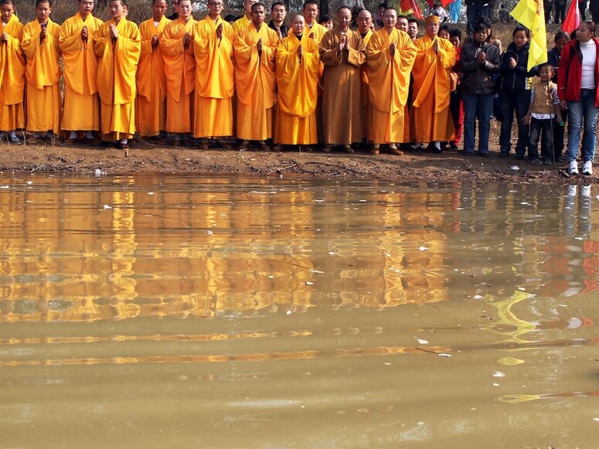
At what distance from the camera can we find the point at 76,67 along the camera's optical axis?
1117cm

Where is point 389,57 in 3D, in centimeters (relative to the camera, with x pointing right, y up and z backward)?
(104, 194, -1137)

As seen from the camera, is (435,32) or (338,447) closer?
(338,447)

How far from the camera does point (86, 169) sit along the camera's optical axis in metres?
10.1

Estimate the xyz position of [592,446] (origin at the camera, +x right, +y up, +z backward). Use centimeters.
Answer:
(94, -71, -321)

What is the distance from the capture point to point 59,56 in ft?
37.8

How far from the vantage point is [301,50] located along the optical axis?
11.3 m

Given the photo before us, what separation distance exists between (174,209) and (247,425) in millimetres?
4433

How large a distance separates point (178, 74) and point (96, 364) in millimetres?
7890

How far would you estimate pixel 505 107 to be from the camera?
1147 centimetres

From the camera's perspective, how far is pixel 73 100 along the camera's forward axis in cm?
1124

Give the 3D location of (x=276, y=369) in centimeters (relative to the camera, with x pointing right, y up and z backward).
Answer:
(-9, -56, -376)

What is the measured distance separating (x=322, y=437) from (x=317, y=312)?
143 cm

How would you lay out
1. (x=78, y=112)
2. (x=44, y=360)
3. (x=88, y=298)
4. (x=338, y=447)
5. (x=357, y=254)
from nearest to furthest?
(x=338, y=447), (x=44, y=360), (x=88, y=298), (x=357, y=254), (x=78, y=112)

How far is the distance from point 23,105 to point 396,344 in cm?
835

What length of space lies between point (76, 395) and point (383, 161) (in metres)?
7.81

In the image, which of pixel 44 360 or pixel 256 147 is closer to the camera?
pixel 44 360

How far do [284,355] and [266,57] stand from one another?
7767mm

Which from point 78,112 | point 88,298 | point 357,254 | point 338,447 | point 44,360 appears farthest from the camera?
point 78,112

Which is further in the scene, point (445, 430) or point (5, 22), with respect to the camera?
point (5, 22)

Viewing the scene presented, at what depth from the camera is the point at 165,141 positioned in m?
11.6

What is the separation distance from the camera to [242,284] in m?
5.07

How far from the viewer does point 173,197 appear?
819 cm
